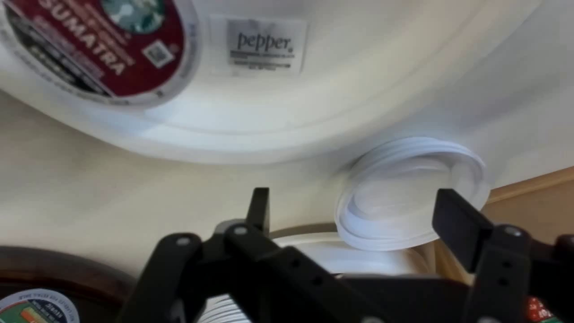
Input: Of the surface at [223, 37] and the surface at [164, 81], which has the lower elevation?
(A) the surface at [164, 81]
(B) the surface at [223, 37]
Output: B
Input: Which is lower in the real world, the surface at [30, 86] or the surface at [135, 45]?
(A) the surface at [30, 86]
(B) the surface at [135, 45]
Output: A
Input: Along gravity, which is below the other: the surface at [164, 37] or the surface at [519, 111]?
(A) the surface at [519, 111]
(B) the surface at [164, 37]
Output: A
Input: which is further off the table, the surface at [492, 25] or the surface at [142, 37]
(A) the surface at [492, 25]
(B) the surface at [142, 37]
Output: B
